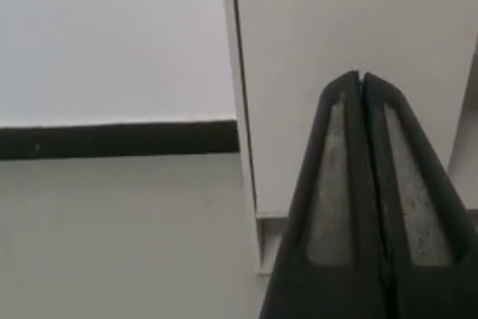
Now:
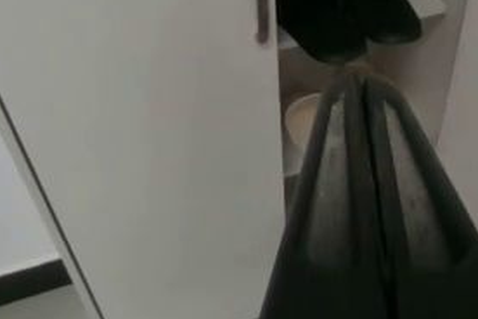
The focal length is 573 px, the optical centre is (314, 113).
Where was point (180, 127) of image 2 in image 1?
out of view
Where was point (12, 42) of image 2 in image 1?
out of view
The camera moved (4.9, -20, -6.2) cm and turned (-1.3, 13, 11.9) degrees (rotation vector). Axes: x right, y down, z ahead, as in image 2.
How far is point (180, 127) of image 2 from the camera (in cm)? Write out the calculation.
Match in image 1: out of view, so can't triangulate
Depth by eye ≈ 56.0 cm
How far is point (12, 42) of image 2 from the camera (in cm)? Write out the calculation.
Match in image 1: out of view, so can't triangulate
Depth by eye ≈ 43.8 cm
